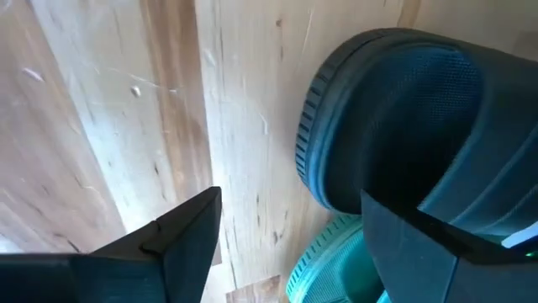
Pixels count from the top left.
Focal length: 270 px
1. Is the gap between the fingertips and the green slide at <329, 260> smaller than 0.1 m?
yes
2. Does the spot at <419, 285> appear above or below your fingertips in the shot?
below
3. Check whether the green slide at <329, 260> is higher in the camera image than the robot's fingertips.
no
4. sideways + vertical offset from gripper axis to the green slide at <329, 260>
right 0.027 m, down 0.067 m
